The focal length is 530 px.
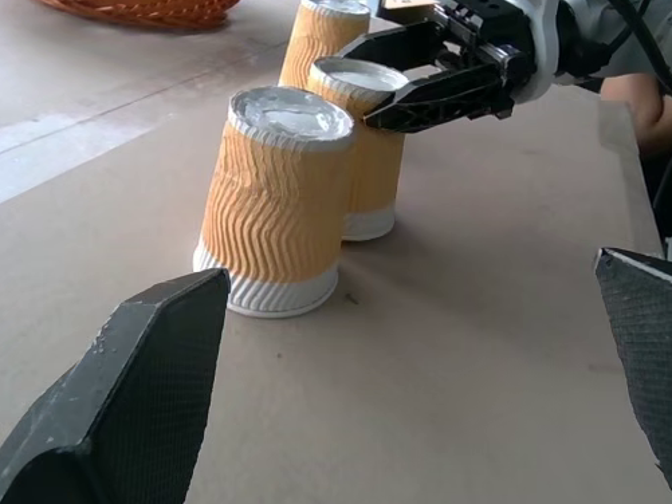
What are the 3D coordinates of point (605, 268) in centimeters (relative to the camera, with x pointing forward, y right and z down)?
(9.8, 5.1, 0.3)

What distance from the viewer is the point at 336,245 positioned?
0.828 feet

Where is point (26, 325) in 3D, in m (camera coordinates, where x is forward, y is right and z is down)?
(0.211, -0.120, 0.028)

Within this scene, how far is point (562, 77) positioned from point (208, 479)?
0.956 ft

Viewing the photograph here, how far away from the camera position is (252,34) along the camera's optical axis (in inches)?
22.35

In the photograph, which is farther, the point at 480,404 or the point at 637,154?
the point at 637,154

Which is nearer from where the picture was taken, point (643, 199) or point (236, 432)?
point (236, 432)

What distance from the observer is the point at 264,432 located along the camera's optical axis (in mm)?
196

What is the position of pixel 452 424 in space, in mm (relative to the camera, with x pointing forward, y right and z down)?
(216, 48, 71)

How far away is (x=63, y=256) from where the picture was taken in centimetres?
24.5

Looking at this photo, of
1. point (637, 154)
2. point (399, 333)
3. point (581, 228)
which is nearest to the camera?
point (399, 333)

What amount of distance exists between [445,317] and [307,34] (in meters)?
0.237

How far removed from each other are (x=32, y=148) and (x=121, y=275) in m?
0.126

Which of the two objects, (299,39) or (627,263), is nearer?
(627,263)

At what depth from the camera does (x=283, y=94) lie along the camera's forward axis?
0.768 feet

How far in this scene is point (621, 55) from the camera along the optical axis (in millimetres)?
310

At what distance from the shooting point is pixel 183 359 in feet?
0.267

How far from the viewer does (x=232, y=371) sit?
216 mm

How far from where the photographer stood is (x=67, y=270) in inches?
9.43

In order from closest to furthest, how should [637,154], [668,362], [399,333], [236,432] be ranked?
[668,362] → [236,432] → [399,333] → [637,154]

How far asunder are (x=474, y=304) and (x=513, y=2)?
16.7 cm

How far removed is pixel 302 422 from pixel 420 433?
4.7 centimetres

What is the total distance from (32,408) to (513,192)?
384 mm
